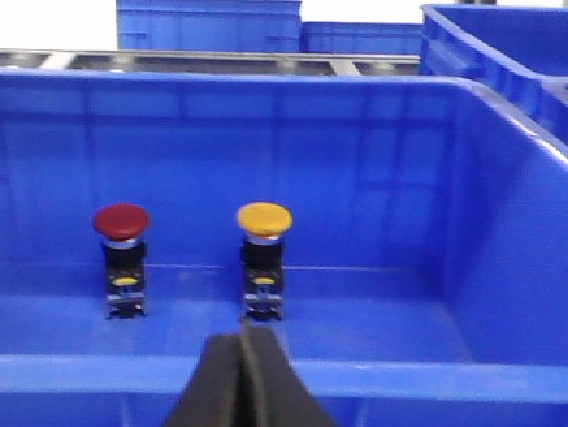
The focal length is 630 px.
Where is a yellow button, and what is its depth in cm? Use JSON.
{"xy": [263, 219], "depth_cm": 42.7}
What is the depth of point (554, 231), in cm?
32.4
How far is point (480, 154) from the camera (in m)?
0.41
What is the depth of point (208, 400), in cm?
8.8
